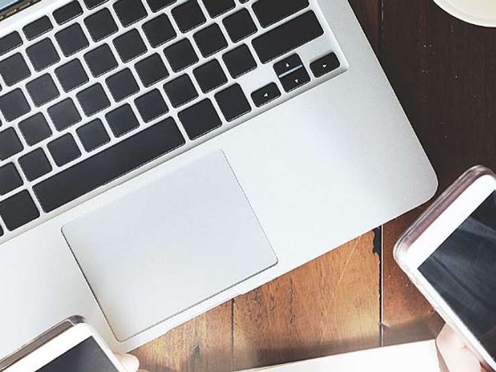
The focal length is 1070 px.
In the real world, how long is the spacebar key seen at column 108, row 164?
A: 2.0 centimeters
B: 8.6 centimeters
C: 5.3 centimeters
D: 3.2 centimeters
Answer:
B: 8.6 centimeters
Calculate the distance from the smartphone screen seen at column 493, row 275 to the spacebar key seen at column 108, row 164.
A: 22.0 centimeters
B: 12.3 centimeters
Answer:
A: 22.0 centimeters
